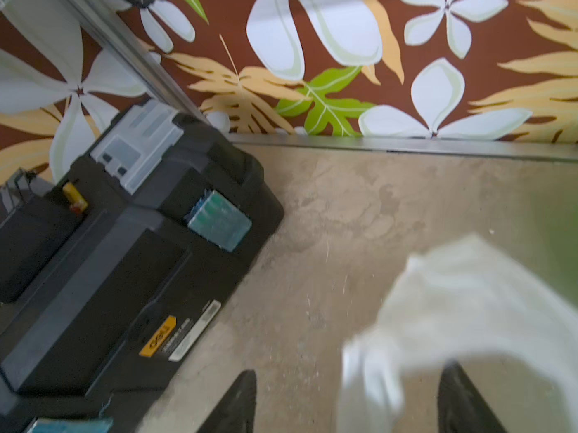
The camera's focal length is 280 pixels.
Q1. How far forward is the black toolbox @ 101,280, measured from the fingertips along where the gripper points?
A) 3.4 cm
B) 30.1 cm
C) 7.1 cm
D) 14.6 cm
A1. D

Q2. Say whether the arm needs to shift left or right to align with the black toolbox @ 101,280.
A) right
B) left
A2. B

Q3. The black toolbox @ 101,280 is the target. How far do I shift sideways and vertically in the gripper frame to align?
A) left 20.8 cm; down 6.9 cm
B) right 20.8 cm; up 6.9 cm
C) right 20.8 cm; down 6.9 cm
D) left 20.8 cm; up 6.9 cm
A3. A

